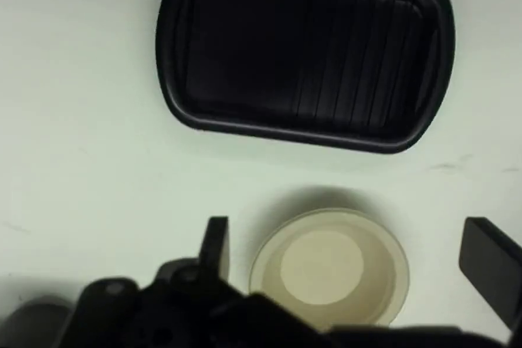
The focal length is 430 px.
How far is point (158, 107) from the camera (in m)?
0.403
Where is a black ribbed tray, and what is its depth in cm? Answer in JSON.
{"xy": [307, 50], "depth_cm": 39.0}
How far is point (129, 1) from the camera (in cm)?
37.5
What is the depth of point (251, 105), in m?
0.402
